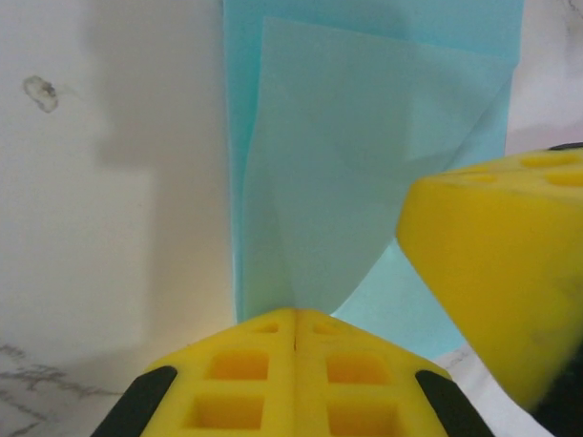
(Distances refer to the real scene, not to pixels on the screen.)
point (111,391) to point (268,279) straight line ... 3.9 cm
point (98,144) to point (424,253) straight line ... 6.3 cm
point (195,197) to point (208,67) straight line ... 2.5 cm
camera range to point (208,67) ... 6.9 cm
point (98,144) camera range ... 6.3 cm
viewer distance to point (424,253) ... 7.3 cm
